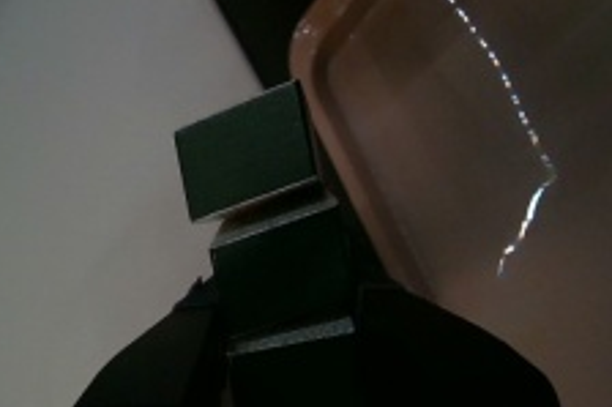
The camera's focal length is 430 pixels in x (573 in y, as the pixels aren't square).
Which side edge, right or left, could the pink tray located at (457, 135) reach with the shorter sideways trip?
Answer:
Right.
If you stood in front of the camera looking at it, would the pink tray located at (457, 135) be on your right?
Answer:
No.
